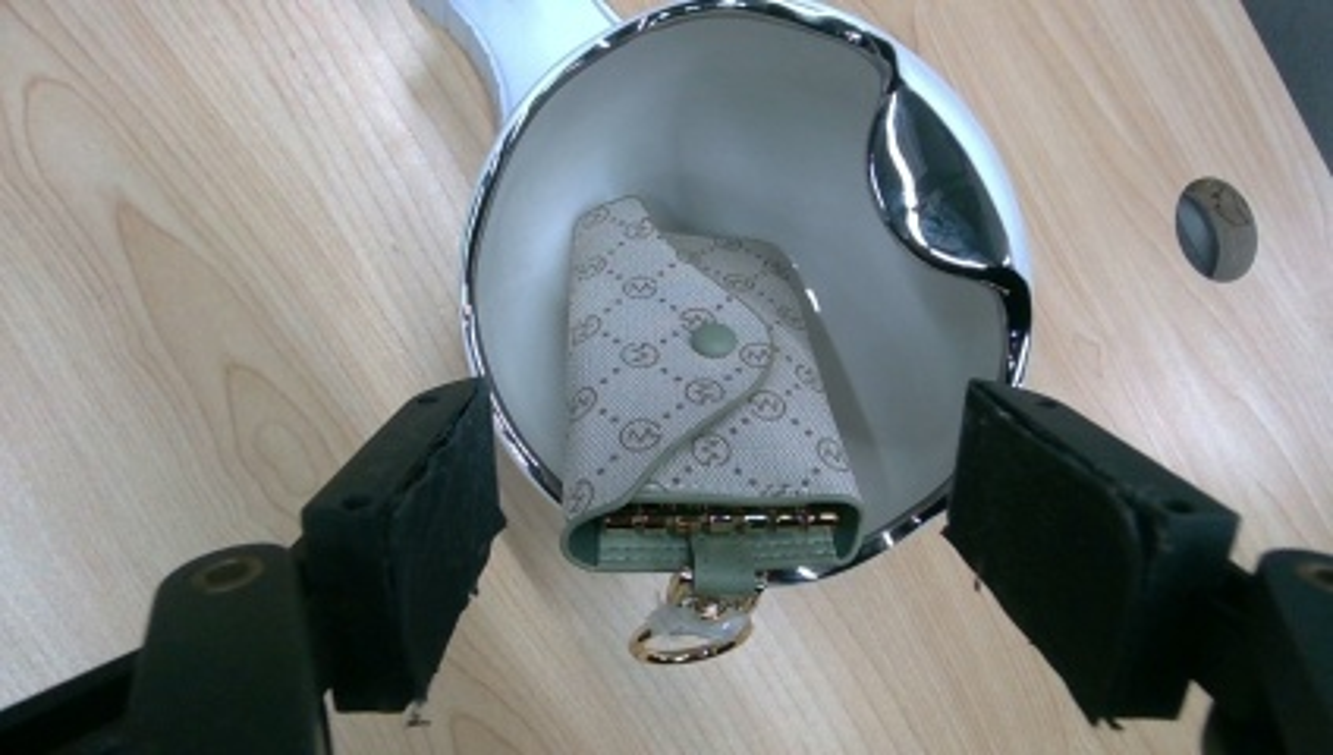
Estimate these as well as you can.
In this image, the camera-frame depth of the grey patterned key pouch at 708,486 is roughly 0.137 m.
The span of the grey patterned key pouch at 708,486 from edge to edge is 0.057 m.
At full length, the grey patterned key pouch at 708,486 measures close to 0.111 m.
